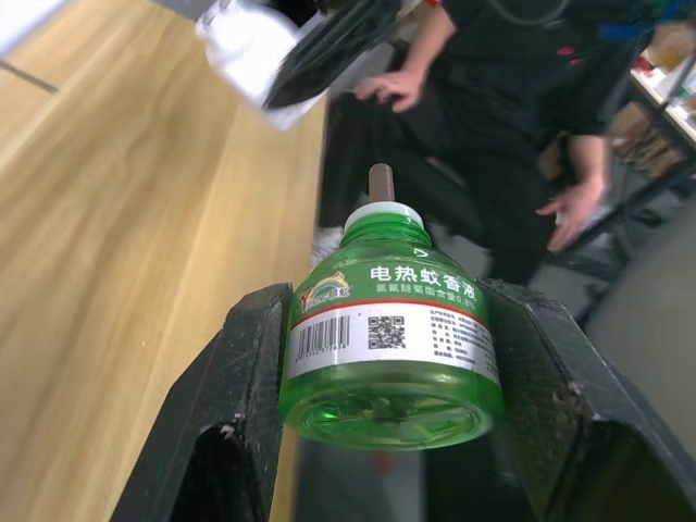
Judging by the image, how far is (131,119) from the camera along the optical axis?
0.392m

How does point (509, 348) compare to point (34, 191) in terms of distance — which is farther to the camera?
point (34, 191)

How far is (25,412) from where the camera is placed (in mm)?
233

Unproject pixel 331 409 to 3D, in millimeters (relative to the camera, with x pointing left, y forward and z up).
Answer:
(3, 76, -27)

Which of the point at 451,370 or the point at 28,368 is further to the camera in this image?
the point at 28,368

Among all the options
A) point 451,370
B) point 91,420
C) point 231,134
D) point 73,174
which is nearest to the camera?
point 451,370

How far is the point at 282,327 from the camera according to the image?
0.276 feet

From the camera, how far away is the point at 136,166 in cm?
36.2

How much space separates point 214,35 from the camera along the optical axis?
198 millimetres

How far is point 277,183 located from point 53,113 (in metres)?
0.196

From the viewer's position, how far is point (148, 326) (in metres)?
0.288

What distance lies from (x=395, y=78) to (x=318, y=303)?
3.048 feet

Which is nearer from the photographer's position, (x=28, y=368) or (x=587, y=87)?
(x=28, y=368)

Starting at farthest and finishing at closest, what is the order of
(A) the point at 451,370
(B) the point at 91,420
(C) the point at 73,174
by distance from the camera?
(C) the point at 73,174
(B) the point at 91,420
(A) the point at 451,370

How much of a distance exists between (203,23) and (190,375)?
194 mm

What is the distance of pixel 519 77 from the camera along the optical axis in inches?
36.05

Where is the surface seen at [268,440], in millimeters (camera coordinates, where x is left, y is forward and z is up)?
(13, 70, -30)

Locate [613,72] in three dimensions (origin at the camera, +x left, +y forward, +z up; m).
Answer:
(-0.563, 0.893, 0.392)

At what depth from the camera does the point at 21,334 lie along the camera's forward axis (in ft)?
0.832

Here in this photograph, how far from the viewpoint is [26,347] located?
251 millimetres

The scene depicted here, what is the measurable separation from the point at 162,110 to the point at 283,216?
160 mm

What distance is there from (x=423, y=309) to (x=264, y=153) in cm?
40.3

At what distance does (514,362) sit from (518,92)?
3.253 feet
